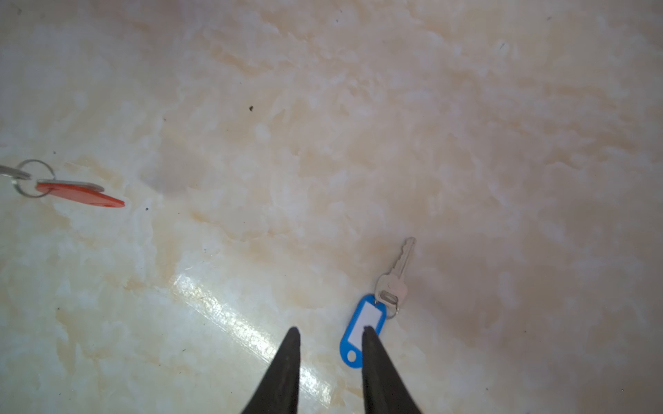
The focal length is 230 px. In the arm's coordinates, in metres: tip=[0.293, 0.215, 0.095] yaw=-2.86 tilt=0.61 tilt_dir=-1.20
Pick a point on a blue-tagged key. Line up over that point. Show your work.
Blue-tagged key: pixel (370, 315)
Where the gripper would land: (333, 292)
Offset right in the picture ~ 0.027 m
Offset up in the picture ~ -0.013 m
Picture right, in the arm's axes = (cos(yaw), sin(yaw)) = (cos(-2.86), sin(-2.86)) = (-0.961, -0.278)
Picture up, in the arm's axes = (-sin(yaw), cos(yaw)) = (0.278, -0.961)
Move = offset right * picture right + offset up * picture up = 0.027 * (-0.961, -0.278) + (-0.013) * (0.278, -0.961) = (-0.030, 0.005) m
New position = tip + move = (0.293, 0.215) + (-0.030, 0.005) = (0.263, 0.220) m
Distance to move = sqrt((-0.030)**2 + 0.005**2) = 0.030 m
Already lined up (within 0.02 m)? 0.030 >= 0.02, so no
